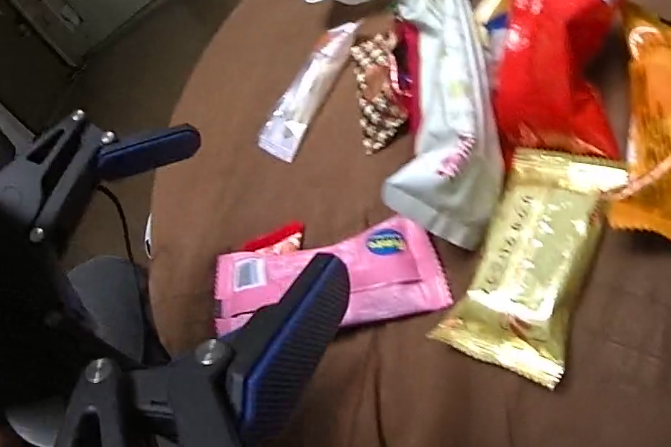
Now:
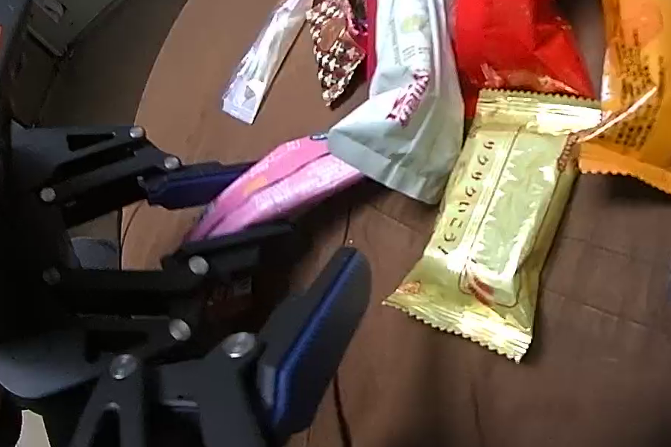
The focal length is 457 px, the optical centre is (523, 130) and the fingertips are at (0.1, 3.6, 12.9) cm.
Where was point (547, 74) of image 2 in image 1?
[579, 137]
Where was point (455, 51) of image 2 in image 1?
[496, 112]
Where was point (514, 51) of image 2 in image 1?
[551, 118]
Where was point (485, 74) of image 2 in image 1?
[522, 133]
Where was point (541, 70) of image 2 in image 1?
[574, 134]
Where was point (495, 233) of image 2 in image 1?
[533, 278]
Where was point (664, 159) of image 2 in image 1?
out of view
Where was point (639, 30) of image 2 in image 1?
[662, 101]
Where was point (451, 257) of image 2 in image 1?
[492, 297]
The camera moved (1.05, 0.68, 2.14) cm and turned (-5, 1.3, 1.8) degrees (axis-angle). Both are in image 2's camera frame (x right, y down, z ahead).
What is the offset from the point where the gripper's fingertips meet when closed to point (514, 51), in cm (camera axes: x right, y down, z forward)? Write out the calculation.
In image 1: (551, 118)
Lens distortion: small
With the camera's turn undone = (551, 118) rotated by (5, -1.3, -1.8) degrees = (540, 77)
Shift in x = 540 - 514 = 26 px
Pixels from centre = 540 - 523 = 17 px
Depth = (focal length × move right - pixels from centre × move ahead) / shift = (457 × 1.05 - 17 × 2.14) / 26 = (479.85 - 36.38) / 26 = 443.47 / 26 = 17.1 cm
Right of the camera = (x - centre x) × depth / focal length = (514 - 523) × 17.1 / 457 = -0.3 cm
Down from the camera = (y - centre y) × depth / focal length = (51 - 130) × 17.1 / 457 = -3.0 cm
Offset = (right, down, depth) - fingertips = (-0.3, -3.0, 17.1) - (0.1, 3.6, 12.9) = (-0.4, -6.6, 4.2) cm
Would the fingertips close on that exact spot? no
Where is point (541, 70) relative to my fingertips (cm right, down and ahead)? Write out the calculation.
In image 1: (574, 134)
Lens distortion: small
With the camera's turn undone = (574, 134) rotated by (5, -1.3, -1.8) degrees = (563, 93)
Shift in y = 93 - 70 = 23 px
Pixels from centre = 93 - 130 = -37 px
Depth = (focal length × move down - pixels from centre × move ahead) / shift = (457 × 0.68 - (-37) × 2.14) / 23 = (310.76 - (-79.18)) / 23 = 389.94 / 23 = 17.0 cm
Right of the camera = (x - centre x) × depth / focal length = (541 - 523) × 17.0 / 457 = 0.7 cm
Down from the camera = (y - centre y) × depth / focal length = (70 - 130) × 17.0 / 457 = -2.2 cm
Offset = (right, down, depth) - fingertips = (0.7, -2.2, 17.0) - (0.1, 3.6, 12.9) = (0.6, -5.8, 4.1) cm
Would the fingertips close on that exact spot? no
